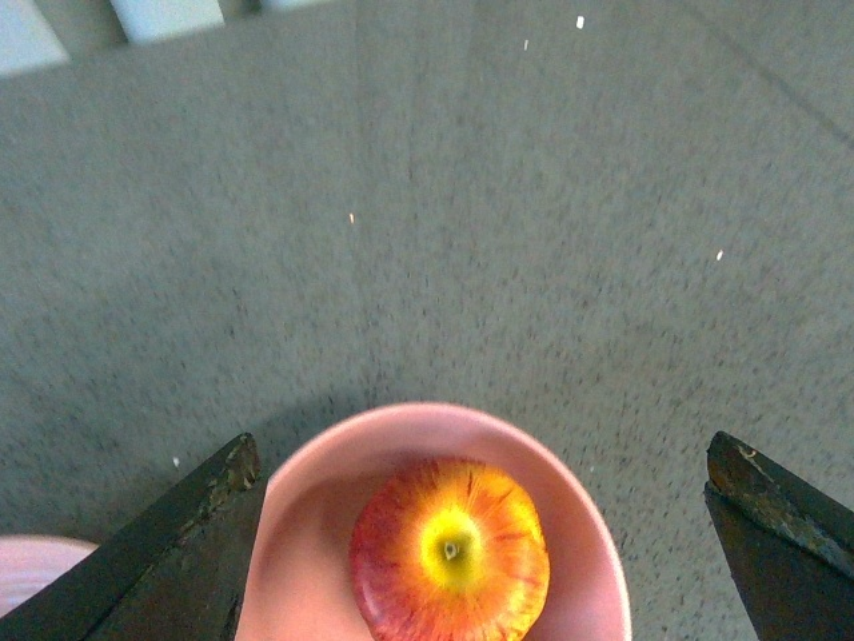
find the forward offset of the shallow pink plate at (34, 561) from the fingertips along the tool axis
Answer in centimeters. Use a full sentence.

The along-axis distance from the fingertips to the shallow pink plate at (34, 561) works out to 4.8 centimeters.

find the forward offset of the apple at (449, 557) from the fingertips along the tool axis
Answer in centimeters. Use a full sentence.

The along-axis distance from the fingertips to the apple at (449, 557) works out to 3.1 centimeters.

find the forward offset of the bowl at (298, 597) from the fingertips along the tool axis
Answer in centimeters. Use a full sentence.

The along-axis distance from the fingertips to the bowl at (298, 597) works out to 4.4 centimeters.

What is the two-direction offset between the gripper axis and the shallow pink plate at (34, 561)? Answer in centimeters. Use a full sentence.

To line the gripper up with the shallow pink plate at (34, 561) in its own frame, it should move 15.3 centimeters to the left and 10.2 centimeters down.

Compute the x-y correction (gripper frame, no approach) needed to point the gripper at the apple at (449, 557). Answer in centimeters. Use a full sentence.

To center the apple at (449, 557) on the tool axis, the gripper moves 0.2 centimeters to the left and 7.6 centimeters down.

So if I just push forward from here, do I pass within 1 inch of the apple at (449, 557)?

No

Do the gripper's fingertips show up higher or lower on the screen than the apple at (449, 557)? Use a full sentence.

The gripper's fingertips are higher in the picture.

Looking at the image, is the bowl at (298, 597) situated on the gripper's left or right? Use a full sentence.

The side of the gripper that the bowl at (298, 597) is on is the left.

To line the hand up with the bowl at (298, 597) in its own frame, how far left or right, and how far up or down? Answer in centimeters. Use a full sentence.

To center the bowl at (298, 597) on the tool axis, the gripper moves 5.7 centimeters to the left and 11.7 centimeters down.

